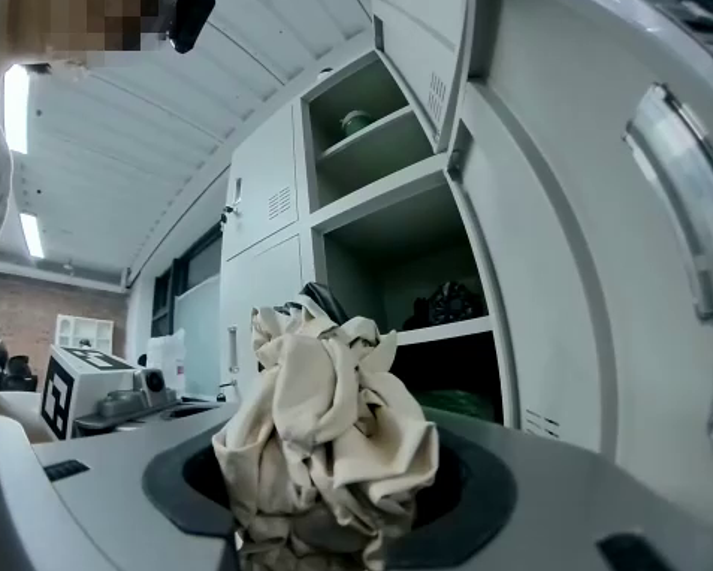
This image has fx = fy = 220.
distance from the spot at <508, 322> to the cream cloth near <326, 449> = 24 cm
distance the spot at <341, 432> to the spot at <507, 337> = 23 cm
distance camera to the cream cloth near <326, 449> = 7 cm
